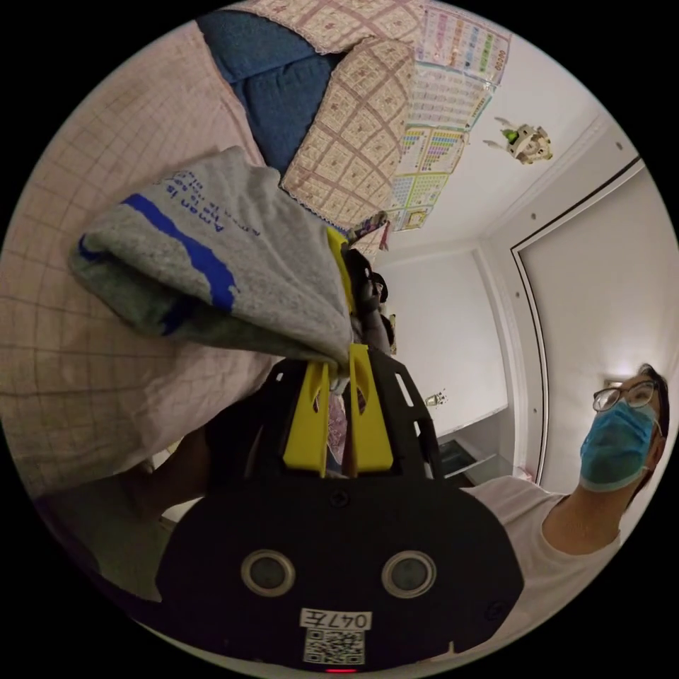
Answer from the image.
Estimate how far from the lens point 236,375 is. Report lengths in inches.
around 8.8in
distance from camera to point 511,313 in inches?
around 91.2in
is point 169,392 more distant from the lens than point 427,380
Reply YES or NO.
NO
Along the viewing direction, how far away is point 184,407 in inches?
around 5.5in
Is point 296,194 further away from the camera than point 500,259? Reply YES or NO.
NO
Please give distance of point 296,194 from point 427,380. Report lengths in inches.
around 104.7in
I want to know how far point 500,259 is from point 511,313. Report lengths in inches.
around 33.7in
